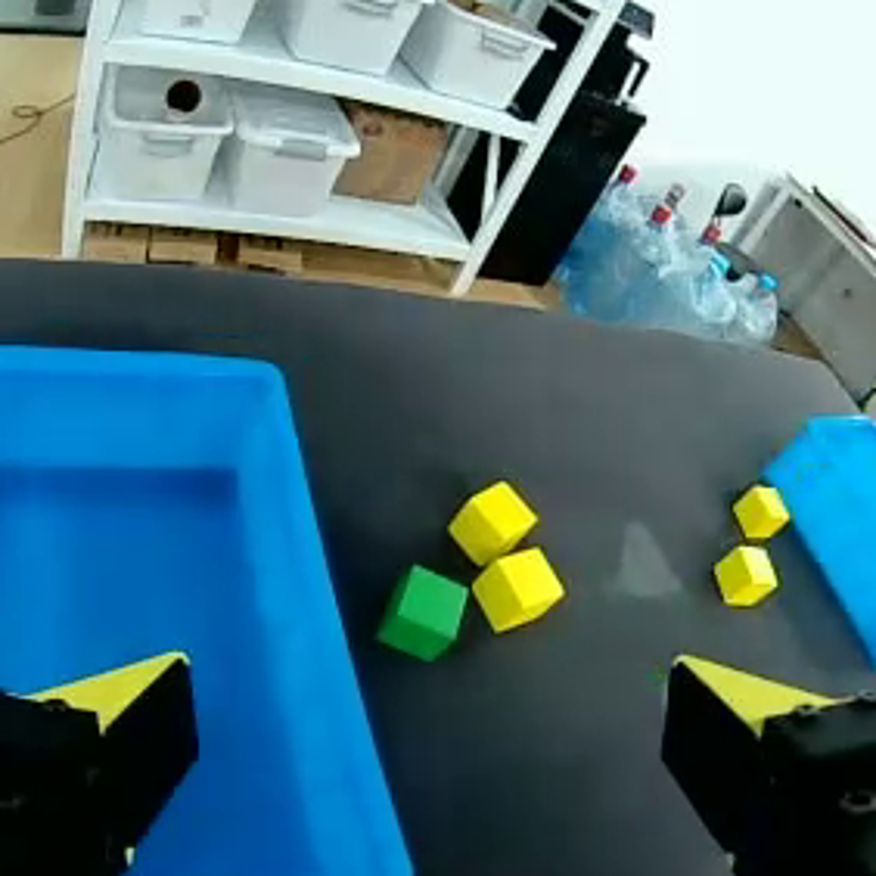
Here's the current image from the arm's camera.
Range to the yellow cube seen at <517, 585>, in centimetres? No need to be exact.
32
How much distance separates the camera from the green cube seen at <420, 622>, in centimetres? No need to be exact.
29
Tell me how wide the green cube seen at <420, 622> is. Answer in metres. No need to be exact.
0.03
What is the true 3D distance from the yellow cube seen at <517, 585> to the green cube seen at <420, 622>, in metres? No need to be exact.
0.06
